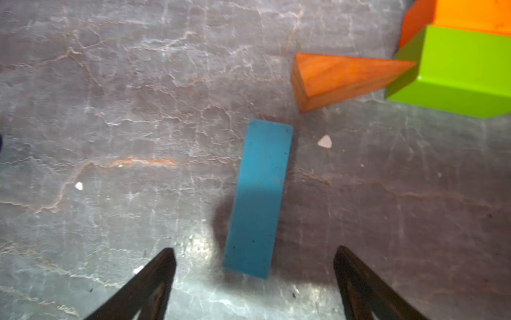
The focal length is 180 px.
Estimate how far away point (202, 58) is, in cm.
14.0
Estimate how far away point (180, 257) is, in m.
0.129
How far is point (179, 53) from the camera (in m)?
0.143
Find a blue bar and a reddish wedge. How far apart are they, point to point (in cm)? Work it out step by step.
Blue bar: pixel (260, 198), depth: about 11.2 cm
Reddish wedge: pixel (340, 79), depth: about 9.8 cm
Difference in the image plane: about 7.7 cm
Depth difference = 11.2 - 9.8 = 1.4 cm
Straight-line distance = sqrt(difference in the image plane^2 + depth difference^2) = sqrt(7.7^2 + 1.4^2) = 7.8 cm
